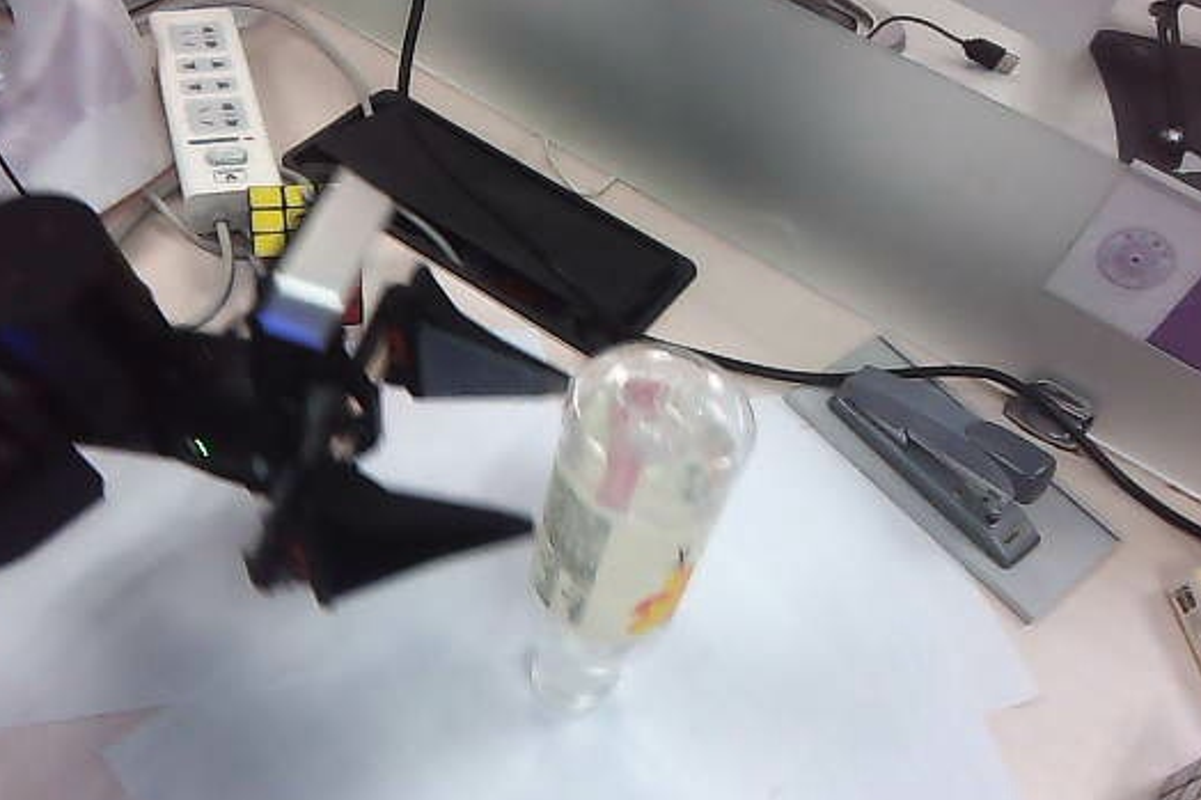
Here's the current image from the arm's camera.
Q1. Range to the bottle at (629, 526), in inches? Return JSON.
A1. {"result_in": 13.3}

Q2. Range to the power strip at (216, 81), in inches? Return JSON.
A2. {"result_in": 26.1}

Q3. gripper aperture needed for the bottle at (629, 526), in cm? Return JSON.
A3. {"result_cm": 5.9}

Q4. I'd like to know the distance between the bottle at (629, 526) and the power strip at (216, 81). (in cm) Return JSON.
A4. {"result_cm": 47.8}

